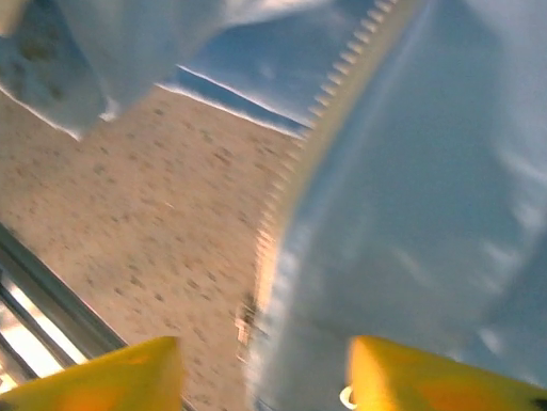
Hey, which is nearer the camera, the metal rail seen at x=16, y=263 or the light blue jacket seen at x=472, y=156? -> light blue jacket
The speckled table seen at x=131, y=199 and point x=369, y=20: which of them is farther from the lens? -> speckled table seen at x=131, y=199
I'm trying to figure out how much farther back point x=29, y=336 is than point x=376, y=216. Any idea (centimetres)? -> 13.0
